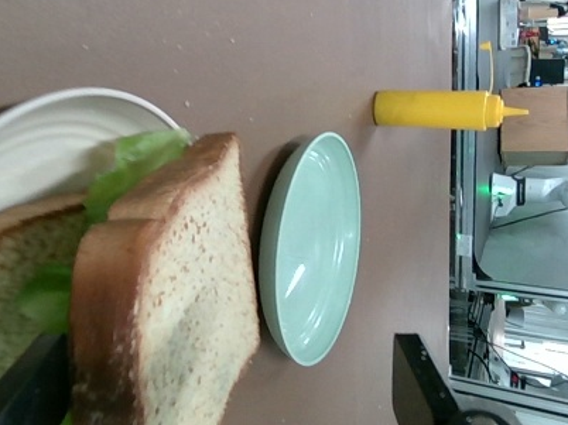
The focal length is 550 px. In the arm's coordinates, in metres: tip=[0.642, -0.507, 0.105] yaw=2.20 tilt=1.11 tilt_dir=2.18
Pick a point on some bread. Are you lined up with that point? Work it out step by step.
Bread: pixel (164, 336)
Spot straight below the gripper: (173, 330)
Offset right in the picture ~ -0.007 m
Offset up in the picture ~ 0.001 m
Picture right, in the arm's axes = (cos(yaw), sin(yaw)) = (cos(2.20), sin(2.20)) = (-0.589, 0.808)
Picture up, in the arm's axes = (-sin(yaw), cos(yaw)) = (-0.808, -0.589)
Move = offset right * picture right + offset up * picture up = -0.007 * (-0.589, 0.808) + 0.001 * (-0.808, -0.589) = (0.003, -0.006) m
New position = tip + move = (0.642, -0.507) + (0.003, -0.006) = (0.645, -0.513) m
Distance to move = sqrt(0.003**2 + (-0.006)**2) = 0.007 m
Lined up (within 0.02 m)? 0.007 < 0.02, so yes
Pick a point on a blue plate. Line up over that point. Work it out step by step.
Blue plate: pixel (311, 223)
Spot straight below the gripper: (173, 330)
Offset right in the picture ~ 0.327 m
Offset up in the picture ~ -0.054 m (as if seen from straight overhead; perspective puts the point's pixel above the landing spot)
Picture right, in the arm's axes = (cos(yaw), sin(yaw)) = (cos(2.20), sin(2.20)) = (-0.589, 0.808)
Picture up, in the arm's axes = (-sin(yaw), cos(yaw)) = (-0.808, -0.589)
Move = offset right * picture right + offset up * picture up = 0.327 * (-0.589, 0.808) + (-0.054) * (-0.808, -0.589) = (-0.149, 0.296) m
New position = tip + move = (0.642, -0.507) + (-0.149, 0.296) = (0.493, -0.211) m
Distance to move = sqrt((-0.149)**2 + 0.296**2) = 0.331 m
Lined up before the move (within 0.02 m)? 0.331 >= 0.02, so no
